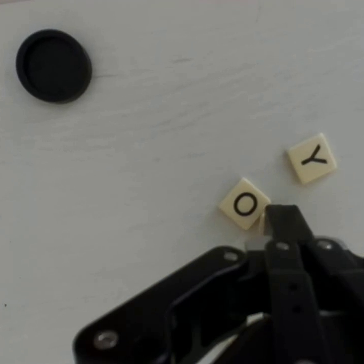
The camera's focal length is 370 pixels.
- What depth does the camera see the black round cap near (54, 65) at, in millimetres?
- 168 mm.
- Determine the physical width of the black round cap near (54, 65). I need it in millimetres.
- 33 mm.
